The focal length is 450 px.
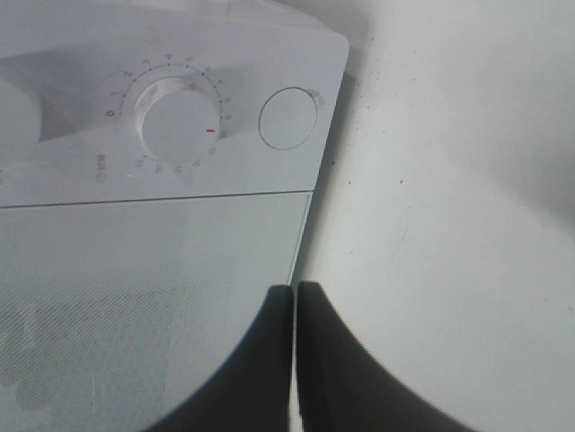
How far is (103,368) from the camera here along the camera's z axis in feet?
0.90

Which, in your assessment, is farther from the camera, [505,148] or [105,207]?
[105,207]

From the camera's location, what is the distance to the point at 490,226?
7.33 inches

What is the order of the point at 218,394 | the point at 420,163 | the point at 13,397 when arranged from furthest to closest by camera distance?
1. the point at 13,397
2. the point at 420,163
3. the point at 218,394

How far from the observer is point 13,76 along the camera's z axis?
6.77 inches

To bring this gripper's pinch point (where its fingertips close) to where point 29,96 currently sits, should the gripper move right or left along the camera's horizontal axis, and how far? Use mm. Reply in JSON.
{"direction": "left", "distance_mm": 99}

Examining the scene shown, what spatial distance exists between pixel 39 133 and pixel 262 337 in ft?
0.47

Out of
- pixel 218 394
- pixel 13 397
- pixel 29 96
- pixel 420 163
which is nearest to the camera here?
pixel 218 394

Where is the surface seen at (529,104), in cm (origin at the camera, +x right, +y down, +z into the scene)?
(9.2, -3.6, 17.2)

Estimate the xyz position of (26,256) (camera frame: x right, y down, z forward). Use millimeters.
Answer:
(-127, 27, 220)

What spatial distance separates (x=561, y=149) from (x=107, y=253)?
0.694 ft

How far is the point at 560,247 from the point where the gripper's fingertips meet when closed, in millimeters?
106

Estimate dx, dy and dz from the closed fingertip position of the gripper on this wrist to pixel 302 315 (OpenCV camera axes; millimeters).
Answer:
(3, -6, -23)

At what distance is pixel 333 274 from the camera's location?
285 millimetres

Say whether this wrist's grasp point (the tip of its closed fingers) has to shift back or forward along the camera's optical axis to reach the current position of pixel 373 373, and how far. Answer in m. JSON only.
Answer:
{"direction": "back", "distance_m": 0.045}

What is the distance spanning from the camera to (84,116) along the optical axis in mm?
198

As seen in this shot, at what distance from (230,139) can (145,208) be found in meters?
0.06

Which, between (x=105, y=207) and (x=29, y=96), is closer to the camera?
(x=29, y=96)

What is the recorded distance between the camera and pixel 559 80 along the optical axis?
0.533ft

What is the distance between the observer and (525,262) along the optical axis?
17.3cm

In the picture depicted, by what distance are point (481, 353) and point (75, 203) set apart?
195 mm

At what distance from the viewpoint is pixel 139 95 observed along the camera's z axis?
0.664 ft

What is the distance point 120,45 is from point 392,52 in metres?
0.14

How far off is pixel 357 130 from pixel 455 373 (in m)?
0.14

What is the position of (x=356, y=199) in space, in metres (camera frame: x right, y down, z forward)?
(0.040, 0.000, 0.265)

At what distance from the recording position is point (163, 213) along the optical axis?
23.9 cm
